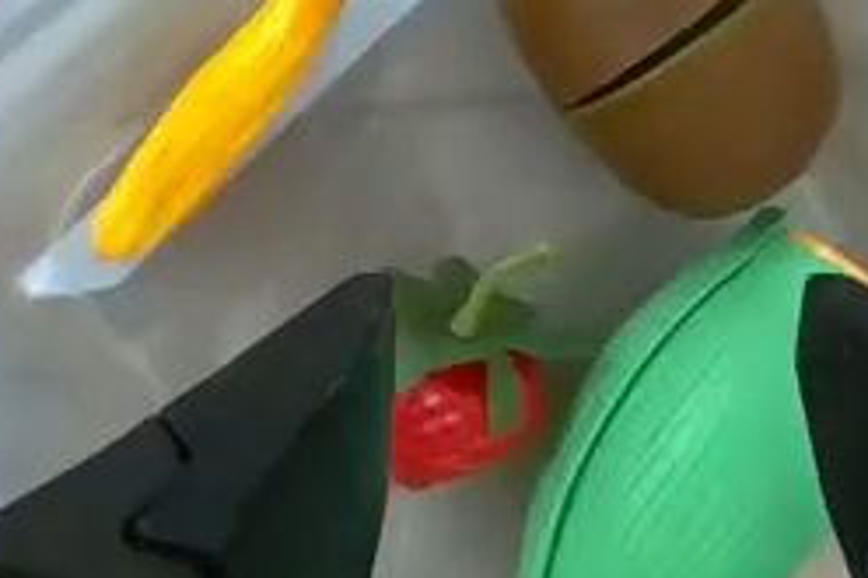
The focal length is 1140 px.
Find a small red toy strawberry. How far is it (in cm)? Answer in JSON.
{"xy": [474, 338], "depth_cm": 19.7}
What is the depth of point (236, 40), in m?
0.19
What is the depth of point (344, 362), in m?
0.08
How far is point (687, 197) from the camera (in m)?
0.20
